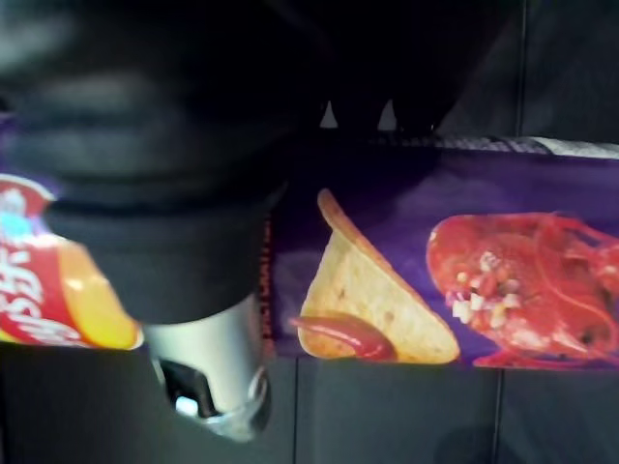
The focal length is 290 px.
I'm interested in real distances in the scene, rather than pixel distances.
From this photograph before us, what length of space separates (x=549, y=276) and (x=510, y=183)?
2.8cm

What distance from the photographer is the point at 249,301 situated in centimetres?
6.8

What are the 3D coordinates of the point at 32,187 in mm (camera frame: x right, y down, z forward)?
(-67, -14, 72)

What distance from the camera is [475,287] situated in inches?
3.11

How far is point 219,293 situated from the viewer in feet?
0.201

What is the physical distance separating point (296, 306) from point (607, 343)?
90 mm

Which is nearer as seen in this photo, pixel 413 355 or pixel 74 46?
pixel 74 46

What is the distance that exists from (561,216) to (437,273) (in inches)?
1.38

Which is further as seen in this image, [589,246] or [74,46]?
[589,246]

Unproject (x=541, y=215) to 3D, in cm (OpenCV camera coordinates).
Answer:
(6.3, -0.7, 7.7)

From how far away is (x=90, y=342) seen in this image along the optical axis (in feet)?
0.288

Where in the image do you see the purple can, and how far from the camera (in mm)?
[436,281], 80 mm

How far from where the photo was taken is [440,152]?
78 mm

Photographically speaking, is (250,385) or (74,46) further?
(250,385)

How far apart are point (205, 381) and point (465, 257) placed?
0.073m

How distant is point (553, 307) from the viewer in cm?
8.0

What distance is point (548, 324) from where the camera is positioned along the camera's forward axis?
0.081m

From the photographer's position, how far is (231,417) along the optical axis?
0.246 feet
